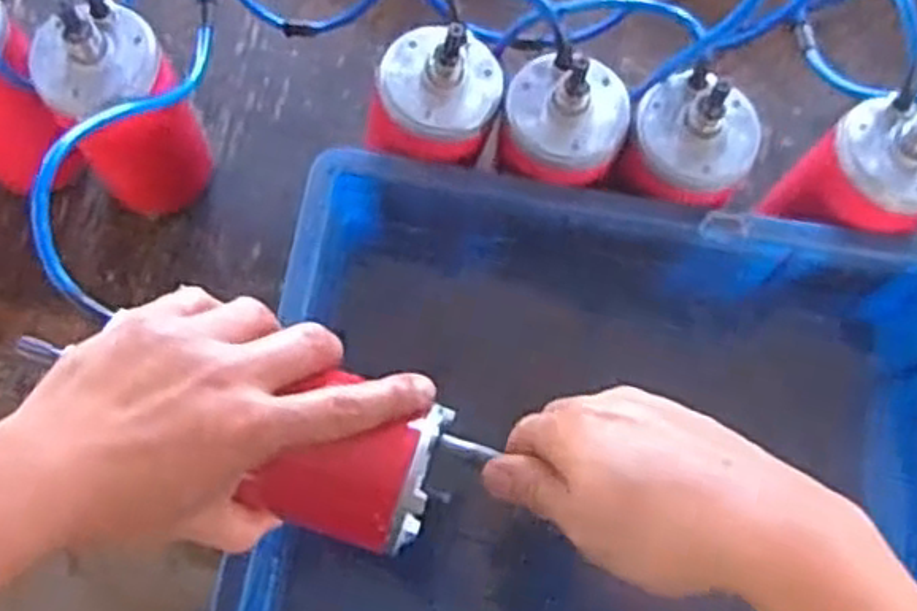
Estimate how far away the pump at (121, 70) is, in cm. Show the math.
Opposite edges: (60, 7), (196, 201)
Actual size ≈ 15.4 cm
Size in pixels = √((196 - 60)² + (201 - 7)²) = 237 px
Focal length ≈ 970 px
Depth = focal length · actual size / size in pixels = 970 · 15.4 / 237 = 63.0 cm
